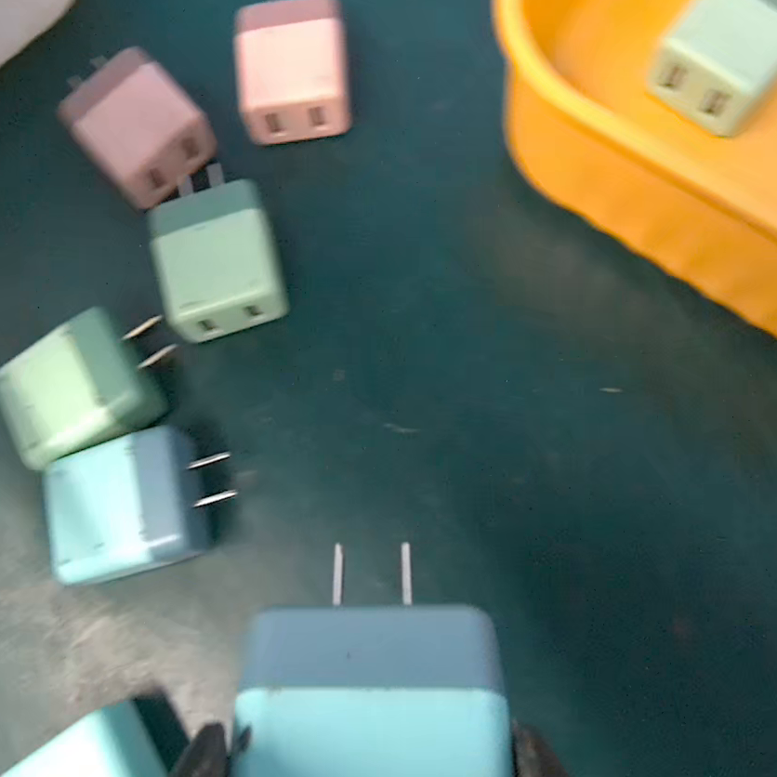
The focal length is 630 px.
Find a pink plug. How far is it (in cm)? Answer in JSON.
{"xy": [133, 119], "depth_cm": 24.9}
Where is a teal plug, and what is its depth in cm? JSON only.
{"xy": [213, 247], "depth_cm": 23.0}
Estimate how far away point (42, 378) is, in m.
0.223
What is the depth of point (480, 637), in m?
0.094
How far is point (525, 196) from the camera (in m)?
0.252
